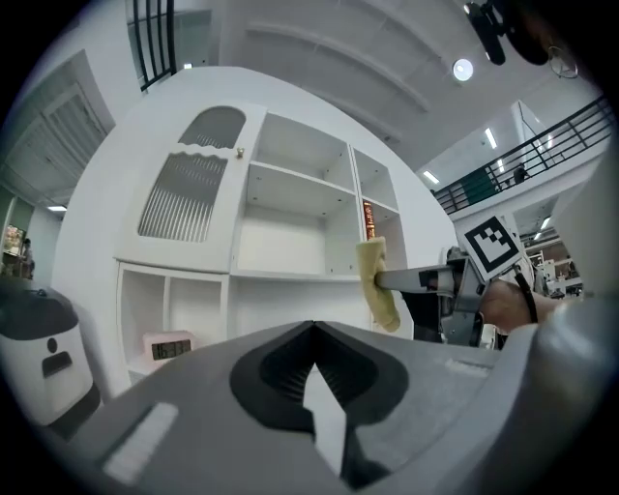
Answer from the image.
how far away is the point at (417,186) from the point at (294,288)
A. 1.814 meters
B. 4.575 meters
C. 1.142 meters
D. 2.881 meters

A

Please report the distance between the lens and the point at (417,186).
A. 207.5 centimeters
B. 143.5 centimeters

B

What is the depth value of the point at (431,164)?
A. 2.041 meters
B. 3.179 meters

B

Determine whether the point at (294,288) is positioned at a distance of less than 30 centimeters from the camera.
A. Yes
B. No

B

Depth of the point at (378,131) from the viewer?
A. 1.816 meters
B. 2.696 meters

B

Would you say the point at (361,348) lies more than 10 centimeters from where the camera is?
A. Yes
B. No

B

